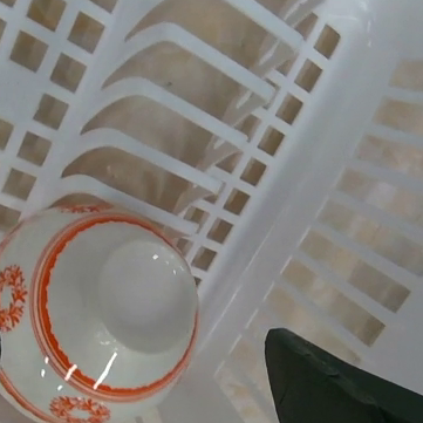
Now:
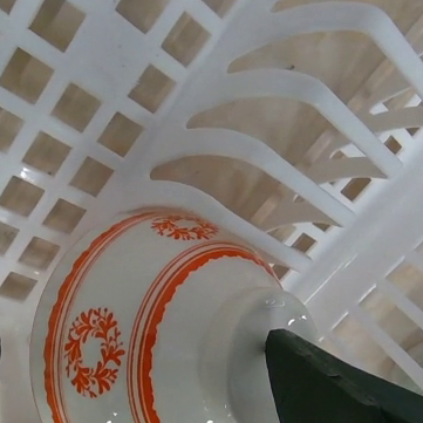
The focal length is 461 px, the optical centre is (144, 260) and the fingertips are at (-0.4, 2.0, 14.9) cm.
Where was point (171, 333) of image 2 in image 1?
[62, 275]
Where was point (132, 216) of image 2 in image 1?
[50, 207]
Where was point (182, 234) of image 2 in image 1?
[78, 210]
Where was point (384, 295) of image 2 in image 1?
[301, 264]
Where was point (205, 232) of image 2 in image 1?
[99, 208]
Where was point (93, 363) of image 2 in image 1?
[6, 305]
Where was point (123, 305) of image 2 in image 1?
[27, 259]
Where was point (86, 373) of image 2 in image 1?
[2, 313]
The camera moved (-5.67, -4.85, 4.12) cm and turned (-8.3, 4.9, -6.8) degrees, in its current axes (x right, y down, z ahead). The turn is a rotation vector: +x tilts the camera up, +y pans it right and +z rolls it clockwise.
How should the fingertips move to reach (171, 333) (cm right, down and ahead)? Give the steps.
Same point in image 1: (62, 275)
Lens distortion: small
Corrected for the turn = (62, 275) rotated by (8.3, -4.9, 6.8) degrees = (23, 195)
Shift in x = 23 - 171 = -148 px
Pixels from centre = 23 - 144 = -121 px
Depth = (focal length * move right - pixels from centre * move ahead) / shift = (461 * (-5.67) - (-121) * 4.12) / (-148) = (-2613.87 - (-498.52)) / (-148) = -2115.35 / (-148) = 14.3 cm
Right of the camera = (x - centre x) * depth / focal length = (171 - 144) * 14.3 / 461 = 0.8 cm
Down from the camera = (y - centre y) * depth / focal length = (333 - 260) * 14.3 / 461 = 2.3 cm
From the fingertips = (right, down, depth) - fingertips = (0.8, 2.3, 14.3) - (-0.4, 2.0, 14.9) = (1.2, 0.3, -0.6) cm
Between the fingers? yes
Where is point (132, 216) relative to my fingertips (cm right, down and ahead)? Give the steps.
Same point in image 1: (50, 207)
Lens distortion: small
Corrected for the turn = (50, 207) rotated by (8.3, -4.9, 6.8) degrees = (16, 122)
Shift in x = 16 - 132 = -116 px
Pixels from centre = 16 - 144 = -128 px
Depth = (focal length * move right - pixels from centre * move ahead) / shift = (461 * (-5.67) - (-128) * 4.12) / (-116) = (-2613.87 - (-527.36)) / (-116) = -2086.51 / (-116) = 18.0 cm
Right of the camera = (x - centre x) * depth / focal length = (132 - 144) * 18.0 / 461 = -0.5 cm
Down from the camera = (y - centre y) * depth / focal length = (216 - 260) * 18.0 / 461 = -1.7 cm
From the fingertips = (right, down, depth) - fingertips = (-0.5, -1.7, 18.0) - (-0.4, 2.0, 14.9) = (-0.1, -3.7, 3.1) cm
Between the fingers? no
